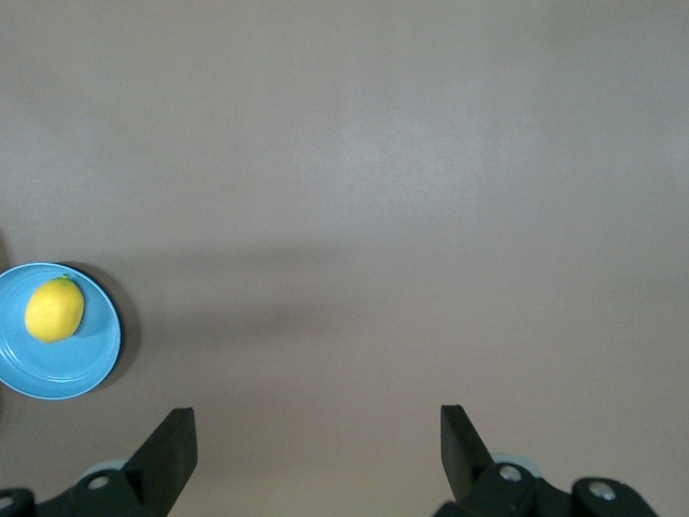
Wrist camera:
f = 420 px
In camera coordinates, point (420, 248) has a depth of 599 mm.
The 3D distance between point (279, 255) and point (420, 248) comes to 202 mm.
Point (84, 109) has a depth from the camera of 561 mm.
